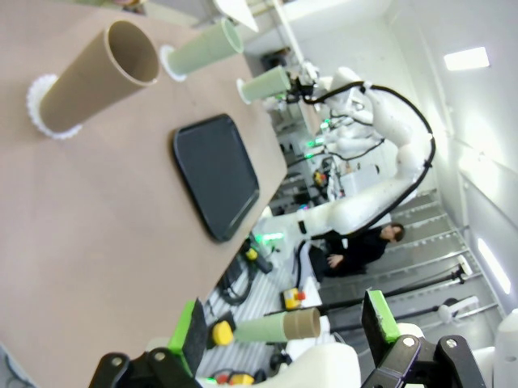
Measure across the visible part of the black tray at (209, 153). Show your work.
Physical size ≈ 26.3 cm
Edge pixels: (197, 123), (239, 224)
Apparent size = √((239 − 197)² + (224 − 123)²) = 109 px
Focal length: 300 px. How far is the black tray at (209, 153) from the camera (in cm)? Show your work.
Depth = focal length × physical size / apparent size = 300 × 26.3 / 109 = 72.4 cm
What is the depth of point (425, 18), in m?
3.036
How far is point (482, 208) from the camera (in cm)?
331.1
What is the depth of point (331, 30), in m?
4.591
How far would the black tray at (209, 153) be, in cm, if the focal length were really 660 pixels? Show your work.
Depth = focal length × physical size / apparent size = 660 × 26.3 / 109 = 159.2 cm
